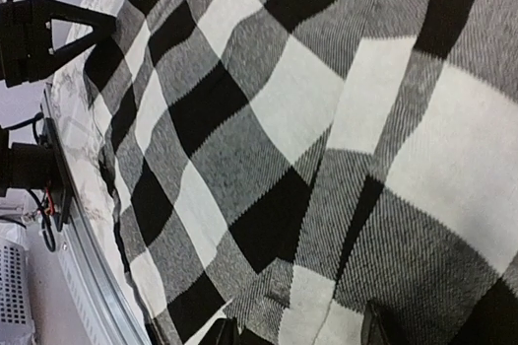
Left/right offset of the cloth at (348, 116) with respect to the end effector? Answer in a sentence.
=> The lateral move that lines the hand up with the cloth at (348, 116) is 1.8 centimeters right.
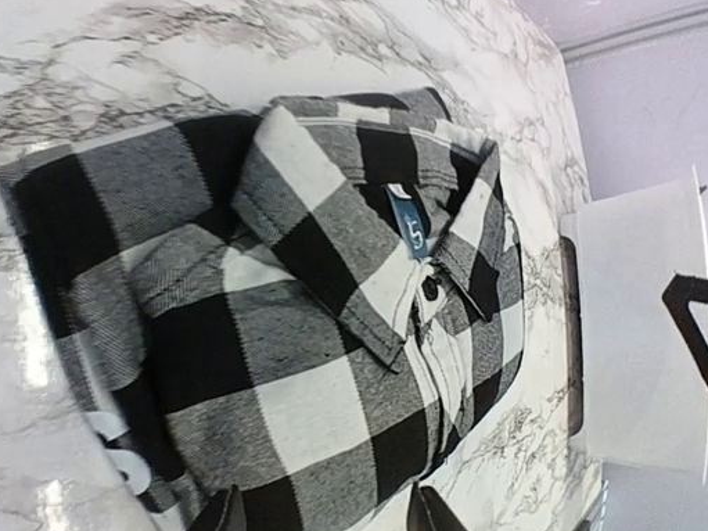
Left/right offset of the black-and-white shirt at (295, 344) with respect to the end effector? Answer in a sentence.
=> The lateral move that lines the hand up with the black-and-white shirt at (295, 344) is 1.1 centimeters left.
